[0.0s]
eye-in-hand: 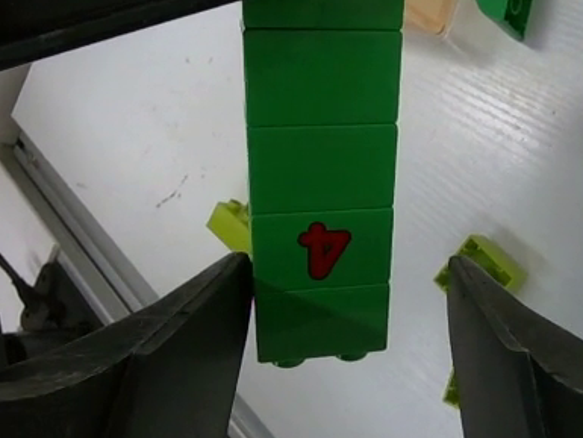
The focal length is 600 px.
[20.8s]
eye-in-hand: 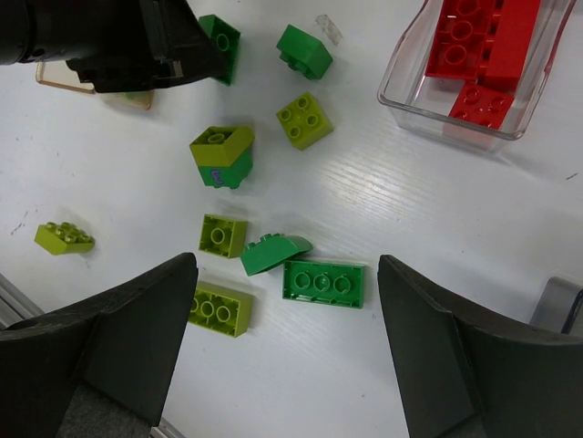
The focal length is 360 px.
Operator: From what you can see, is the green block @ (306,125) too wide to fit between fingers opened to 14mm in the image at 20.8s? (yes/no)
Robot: yes
